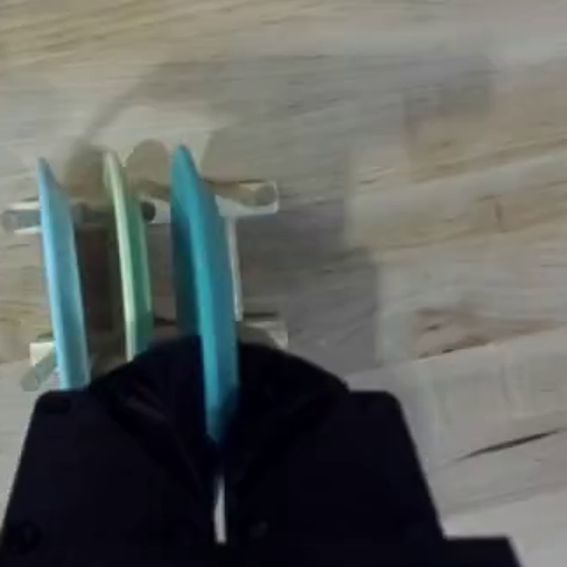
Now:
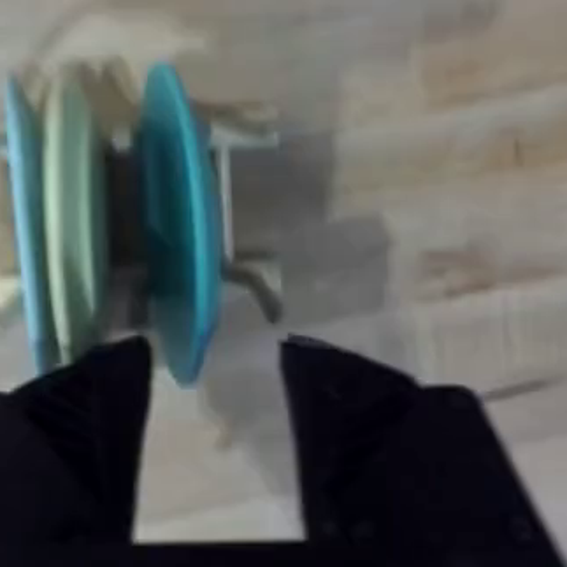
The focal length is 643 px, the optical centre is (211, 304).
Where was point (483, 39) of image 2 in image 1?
[459, 119]
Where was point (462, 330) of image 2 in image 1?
[461, 381]
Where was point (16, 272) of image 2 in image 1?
[49, 334]
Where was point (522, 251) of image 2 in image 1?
[512, 306]
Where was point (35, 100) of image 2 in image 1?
[66, 181]
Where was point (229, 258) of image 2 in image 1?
[238, 316]
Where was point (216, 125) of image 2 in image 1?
[221, 198]
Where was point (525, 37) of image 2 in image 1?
[497, 116]
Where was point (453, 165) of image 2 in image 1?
[441, 230]
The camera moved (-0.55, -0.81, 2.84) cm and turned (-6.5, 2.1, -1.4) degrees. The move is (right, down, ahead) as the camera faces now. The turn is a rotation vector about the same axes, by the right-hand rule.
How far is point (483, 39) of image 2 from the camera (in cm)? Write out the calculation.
In image 1: (459, 119)
Lens distortion: small
Corrected for the turn = (459, 119) rotated by (6.5, -2.1, 1.4) degrees = (447, 46)
Shift in x = 447 - 483 = -36 px
Pixels from centre = 447 - 211 = 236 px
Depth = (focal length · move right - pixels from centre · move ahead) / shift = (643 · (-0.55) - 236 · 2.84) / (-36) = (-353.65 - 670.24) / (-36) = -1023.89 / (-36) = 28.4 cm
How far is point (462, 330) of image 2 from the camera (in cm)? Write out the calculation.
In image 1: (461, 381)
Lens distortion: small
Corrected for the turn = (461, 381) rotated by (6.5, -2.1, 1.4) degrees = (431, 313)
Shift in x = 431 - 462 = -31 px
Pixels from centre = 431 - 211 = 220 px
Depth = (focal length · move right - pixels from centre · move ahead) / shift = (643 · (-0.55) - 220 · 2.84) / (-31) = (-353.65 - 624.8) / (-31) = -978.45 / (-31) = 31.6 cm
